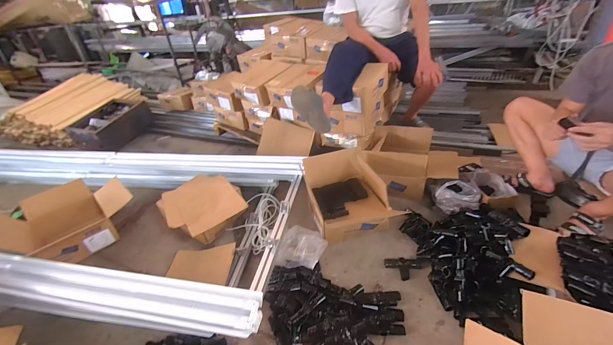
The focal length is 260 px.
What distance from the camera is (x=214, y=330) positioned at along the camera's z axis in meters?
0.760

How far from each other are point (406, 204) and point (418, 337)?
631mm

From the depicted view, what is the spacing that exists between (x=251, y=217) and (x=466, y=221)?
920 mm

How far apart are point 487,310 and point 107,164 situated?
2068 mm

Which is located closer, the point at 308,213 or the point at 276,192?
the point at 308,213

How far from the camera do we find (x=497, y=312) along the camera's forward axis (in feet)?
2.708

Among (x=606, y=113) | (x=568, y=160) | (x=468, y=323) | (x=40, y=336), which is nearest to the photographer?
(x=468, y=323)

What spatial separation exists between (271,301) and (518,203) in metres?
1.186

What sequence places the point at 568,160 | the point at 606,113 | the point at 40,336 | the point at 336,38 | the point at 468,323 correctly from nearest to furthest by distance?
the point at 468,323 < the point at 40,336 < the point at 606,113 < the point at 568,160 < the point at 336,38

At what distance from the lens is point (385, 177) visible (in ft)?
4.300

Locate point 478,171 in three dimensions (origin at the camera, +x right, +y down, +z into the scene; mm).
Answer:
(850, -4, 1303)

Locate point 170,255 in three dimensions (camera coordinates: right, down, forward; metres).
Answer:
(-0.632, 0.387, 1.219)

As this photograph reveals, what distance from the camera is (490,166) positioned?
5.207 feet

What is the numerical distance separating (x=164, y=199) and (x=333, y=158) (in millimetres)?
862

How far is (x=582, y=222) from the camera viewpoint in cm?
103.6

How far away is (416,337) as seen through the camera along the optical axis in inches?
32.51

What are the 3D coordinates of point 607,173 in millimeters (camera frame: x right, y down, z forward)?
(1173, 5, 1025)

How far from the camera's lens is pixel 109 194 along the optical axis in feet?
4.288

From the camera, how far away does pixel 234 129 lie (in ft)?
6.418

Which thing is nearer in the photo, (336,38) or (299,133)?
(299,133)

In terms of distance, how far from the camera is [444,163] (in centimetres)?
131.4

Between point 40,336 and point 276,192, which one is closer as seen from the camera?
point 40,336

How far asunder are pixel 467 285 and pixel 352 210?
1.601ft
